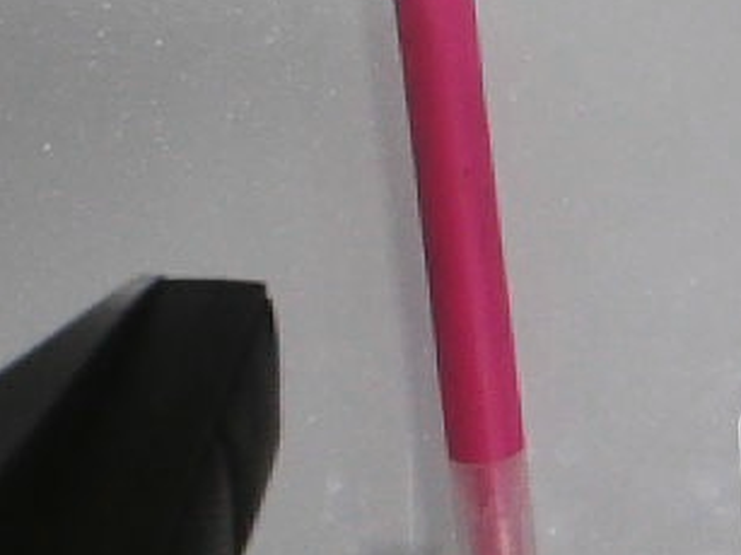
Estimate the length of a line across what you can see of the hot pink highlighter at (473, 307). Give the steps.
Real size ≈ 1.5 cm
Opposite edges: (432, 313), (507, 304)
Size in pixels = √((507 - 432)² + (313 - 304)²) = 76 px
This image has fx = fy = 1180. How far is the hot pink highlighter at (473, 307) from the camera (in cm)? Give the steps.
Depth = focal length · real size / size in pixels = 1180 · 1.5 / 76 = 23.3 cm
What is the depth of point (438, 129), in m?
0.227
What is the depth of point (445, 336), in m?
0.229
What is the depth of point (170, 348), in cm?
10.1
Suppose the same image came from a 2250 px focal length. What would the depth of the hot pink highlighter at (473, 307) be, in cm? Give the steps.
Depth = focal length · real size / size in pixels = 2250 · 1.5 / 76 = 44.4 cm
